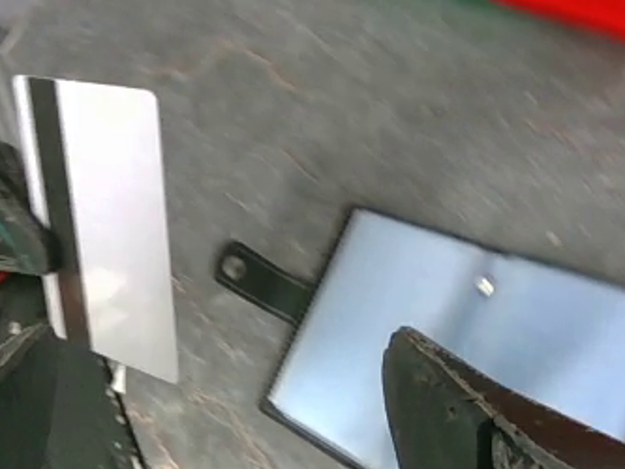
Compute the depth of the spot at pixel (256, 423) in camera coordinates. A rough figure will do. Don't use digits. thirty-four centimetres
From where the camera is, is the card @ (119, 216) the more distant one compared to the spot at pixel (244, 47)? no
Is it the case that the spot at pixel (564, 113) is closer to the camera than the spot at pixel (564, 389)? no
